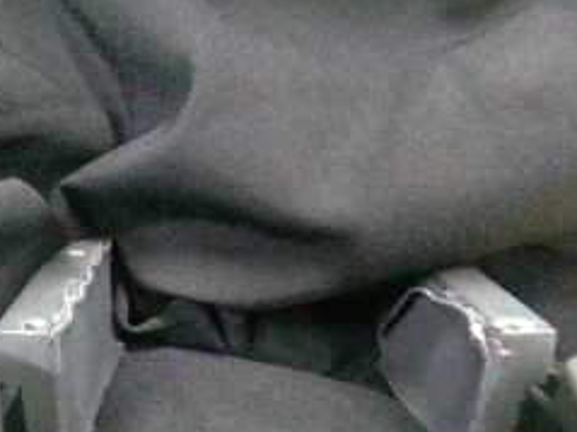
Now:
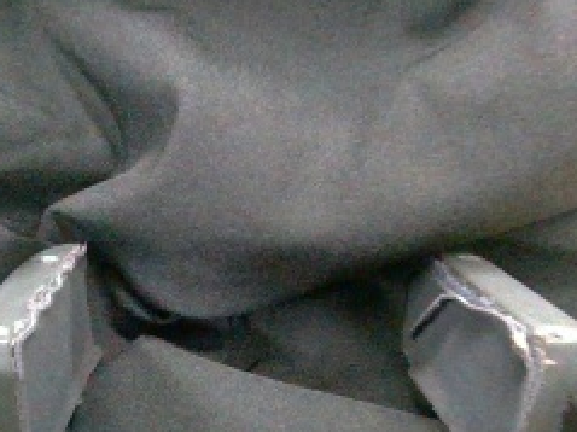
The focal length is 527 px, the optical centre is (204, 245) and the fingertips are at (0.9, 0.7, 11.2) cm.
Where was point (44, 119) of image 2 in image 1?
[48, 84]
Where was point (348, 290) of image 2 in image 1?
[365, 301]
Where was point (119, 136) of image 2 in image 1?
[124, 109]
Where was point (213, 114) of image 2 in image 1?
[231, 91]
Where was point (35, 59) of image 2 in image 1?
[39, 16]
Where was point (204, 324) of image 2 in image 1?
[210, 323]
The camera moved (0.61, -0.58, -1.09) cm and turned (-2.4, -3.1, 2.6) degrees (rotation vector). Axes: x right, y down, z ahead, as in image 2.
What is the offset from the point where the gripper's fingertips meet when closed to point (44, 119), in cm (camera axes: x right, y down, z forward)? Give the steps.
In image 1: (48, 84)
Lens distortion: small
Corrected for the turn = (48, 84) rotated by (2.4, 3.1, -2.6) degrees = (69, 69)
Disparity in y = 69 - 119 = -50 px
Pixels from centre = 69 - 245 = -176 px
Depth = (focal length · move down - pixels from centre · move ahead) / disparity = (527 · (-0.58) - (-176) · (-1.09)) / (-50) = (-305.66 - 191.84) / (-50) = -497.5 / (-50) = 9.9 cm
Right of the camera = (x - centre x) · depth / focal length = (44 - 204) · 9.9 / 527 = -3.0 cm
Down from the camera = (y - centre y) · depth / focal length = (119 - 245) · 9.9 / 527 = -2.4 cm
From the fingertips = (right, down, depth) - fingertips = (-3.0, -2.4, 9.9) - (0.9, 0.7, 11.2) = (-3.9, -3.1, -1.3) cm
Between the fingers? no
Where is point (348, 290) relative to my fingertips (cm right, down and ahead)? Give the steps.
In image 1: (365, 301)
Lens distortion: small
Corrected for the turn = (365, 301) rotated by (2.4, 3.1, -2.6) degrees = (398, 271)
Disparity in x = 398 - 348 = 50 px
Pixels from centre = 398 - 204 = 194 px
Depth = (focal length · move right - pixels from centre · move ahead) / disparity = (527 · 0.61 - 194 · (-1.09)) / 50 = (321.47 - (-211.46)) / 50 = 532.93 / 50 = 10.7 cm
Right of the camera = (x - centre x) · depth / focal length = (348 - 204) · 10.7 / 527 = 2.9 cm
Down from the camera = (y - centre y) · depth / focal length = (290 - 245) · 10.7 / 527 = 0.9 cm
From the fingertips = (right, down, depth) - fingertips = (2.9, 0.9, 10.7) - (0.9, 0.7, 11.2) = (2.0, 0.2, -0.5) cm
Between the fingers? maybe
